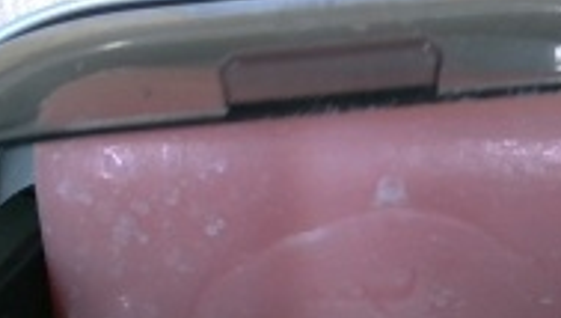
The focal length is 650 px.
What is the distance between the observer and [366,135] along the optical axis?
6.7 cm

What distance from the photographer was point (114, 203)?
7.0 centimetres

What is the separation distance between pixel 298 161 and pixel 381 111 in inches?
0.40

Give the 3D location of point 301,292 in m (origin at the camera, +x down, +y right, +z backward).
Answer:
(0.015, 0.002, -0.073)

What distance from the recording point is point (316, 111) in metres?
0.068

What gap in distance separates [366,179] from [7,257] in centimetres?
4.0

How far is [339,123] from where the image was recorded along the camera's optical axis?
0.067m

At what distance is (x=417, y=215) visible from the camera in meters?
0.069

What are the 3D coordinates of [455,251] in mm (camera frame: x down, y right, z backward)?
(10, 19, -70)

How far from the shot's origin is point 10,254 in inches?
2.86

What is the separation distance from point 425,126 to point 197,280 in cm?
3.1

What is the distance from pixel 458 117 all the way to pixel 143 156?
0.033 metres

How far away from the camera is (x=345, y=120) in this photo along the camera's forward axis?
67mm

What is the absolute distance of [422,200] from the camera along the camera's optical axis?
68 millimetres

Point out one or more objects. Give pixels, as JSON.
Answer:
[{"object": "oval soap case", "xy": [330, 34]}]
